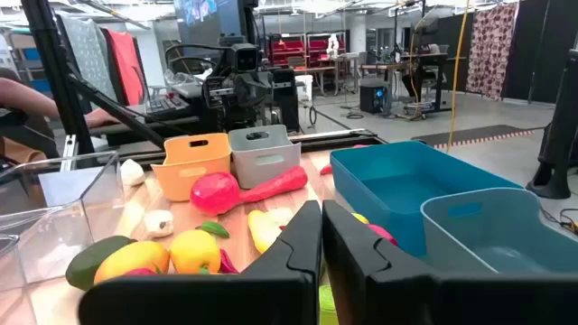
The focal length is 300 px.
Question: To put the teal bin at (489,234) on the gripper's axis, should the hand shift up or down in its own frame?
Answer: down

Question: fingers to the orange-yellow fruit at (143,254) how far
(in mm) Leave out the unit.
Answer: 259

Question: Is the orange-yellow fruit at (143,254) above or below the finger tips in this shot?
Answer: below

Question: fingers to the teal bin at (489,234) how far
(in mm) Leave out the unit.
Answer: 341

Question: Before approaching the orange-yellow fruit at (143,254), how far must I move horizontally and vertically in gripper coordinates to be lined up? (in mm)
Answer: 164 to the left, then 134 down

